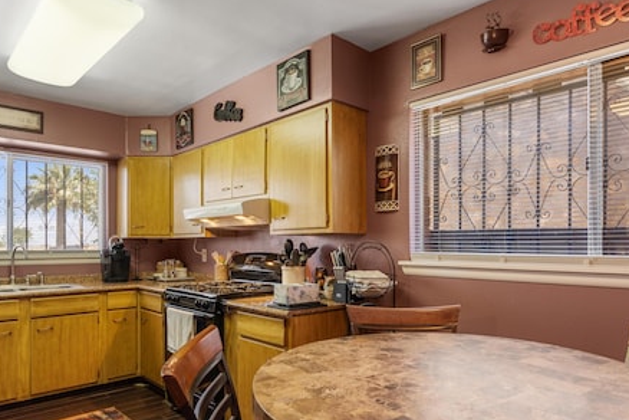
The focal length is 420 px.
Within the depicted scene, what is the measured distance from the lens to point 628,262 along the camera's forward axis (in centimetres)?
175

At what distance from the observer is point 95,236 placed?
445 cm

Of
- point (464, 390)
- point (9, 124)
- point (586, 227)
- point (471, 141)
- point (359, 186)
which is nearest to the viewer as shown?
point (464, 390)

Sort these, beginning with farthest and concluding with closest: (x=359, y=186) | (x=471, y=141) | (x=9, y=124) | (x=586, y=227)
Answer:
(x=9, y=124), (x=359, y=186), (x=471, y=141), (x=586, y=227)

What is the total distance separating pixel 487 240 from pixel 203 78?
252 cm

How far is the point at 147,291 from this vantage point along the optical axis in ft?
12.2

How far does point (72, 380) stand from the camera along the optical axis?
3460 mm

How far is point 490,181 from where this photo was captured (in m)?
2.27

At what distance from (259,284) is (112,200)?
83.5 inches

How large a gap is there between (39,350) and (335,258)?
2.53 metres

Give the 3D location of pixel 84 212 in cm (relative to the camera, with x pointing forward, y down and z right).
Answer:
(441, 4, -235)

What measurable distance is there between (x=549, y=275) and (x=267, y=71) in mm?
2359

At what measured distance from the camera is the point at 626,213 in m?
1.79

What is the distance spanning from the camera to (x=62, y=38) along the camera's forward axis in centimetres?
244

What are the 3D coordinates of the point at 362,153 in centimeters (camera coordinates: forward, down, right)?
(284, -37, 33)

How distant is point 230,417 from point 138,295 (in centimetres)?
298

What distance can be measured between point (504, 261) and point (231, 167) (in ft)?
7.43

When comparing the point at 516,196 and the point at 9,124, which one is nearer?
the point at 516,196

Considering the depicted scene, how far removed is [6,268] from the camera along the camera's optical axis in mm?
3872

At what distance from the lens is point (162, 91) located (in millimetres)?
3768

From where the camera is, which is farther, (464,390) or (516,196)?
(516,196)

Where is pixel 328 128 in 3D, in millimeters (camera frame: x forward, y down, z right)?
(2701, -504, 93)

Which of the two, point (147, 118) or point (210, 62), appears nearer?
point (210, 62)
